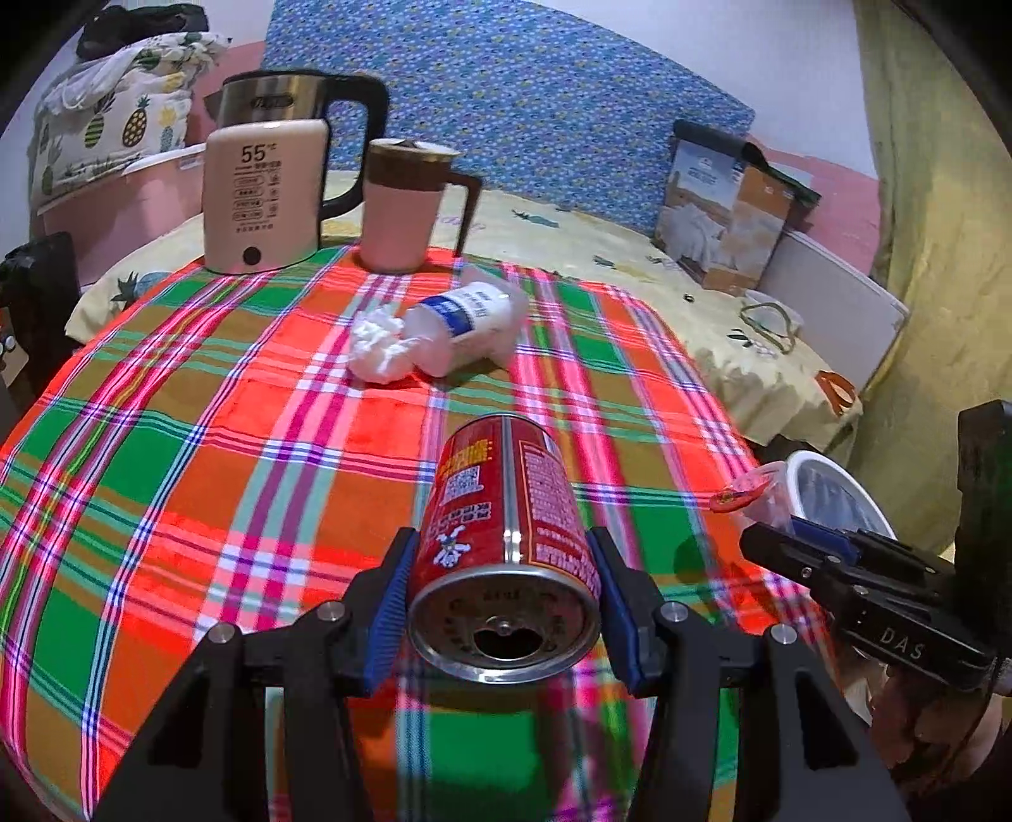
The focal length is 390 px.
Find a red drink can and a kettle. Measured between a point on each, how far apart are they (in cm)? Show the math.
Red drink can: at (506, 538), depth ≈ 8.6 cm
Kettle: at (265, 189), depth ≈ 26.4 cm
Offset in the image plane ≈ 34.0 cm
Depth offset = 26.4 - 8.6 = 17.8 cm
Total distance = √(offset in the image plane² + depth offset²) = √(34.0² + 17.8²) = 38.4 cm
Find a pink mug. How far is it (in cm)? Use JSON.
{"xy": [405, 202], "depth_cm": 31.5}
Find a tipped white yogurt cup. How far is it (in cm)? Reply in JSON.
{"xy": [471, 322], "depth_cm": 22.8}
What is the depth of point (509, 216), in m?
1.059
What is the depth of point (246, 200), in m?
0.261
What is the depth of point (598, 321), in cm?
39.3
